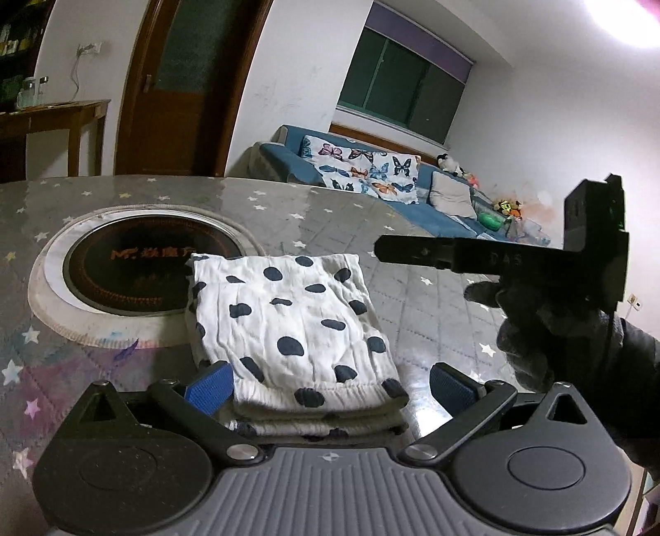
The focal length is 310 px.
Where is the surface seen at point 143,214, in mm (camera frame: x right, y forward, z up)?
(-291, 399, 117)

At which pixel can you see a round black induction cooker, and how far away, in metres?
(144, 267), 0.300 metres

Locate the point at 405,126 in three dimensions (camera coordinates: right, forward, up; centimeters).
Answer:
(88.1, 324.1, 196.6)

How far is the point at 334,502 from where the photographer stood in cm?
4.3

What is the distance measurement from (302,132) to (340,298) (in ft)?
7.065

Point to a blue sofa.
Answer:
(420,217)

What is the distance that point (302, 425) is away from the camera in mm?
161

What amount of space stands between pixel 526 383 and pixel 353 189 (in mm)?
2118

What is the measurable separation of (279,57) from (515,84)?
2.777m

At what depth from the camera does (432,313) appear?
395 millimetres

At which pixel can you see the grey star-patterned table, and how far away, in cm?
[433,297], 43.7 cm

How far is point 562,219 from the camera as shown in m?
2.392

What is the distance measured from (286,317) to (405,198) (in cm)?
252.3

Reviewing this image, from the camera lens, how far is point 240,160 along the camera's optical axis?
2.125 metres

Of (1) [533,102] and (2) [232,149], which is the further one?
(1) [533,102]

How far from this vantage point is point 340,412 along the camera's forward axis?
171 millimetres

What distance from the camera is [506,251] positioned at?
0.150m

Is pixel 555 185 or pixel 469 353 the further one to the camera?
pixel 555 185

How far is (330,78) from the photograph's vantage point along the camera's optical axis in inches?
78.35

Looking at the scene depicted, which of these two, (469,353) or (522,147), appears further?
(522,147)
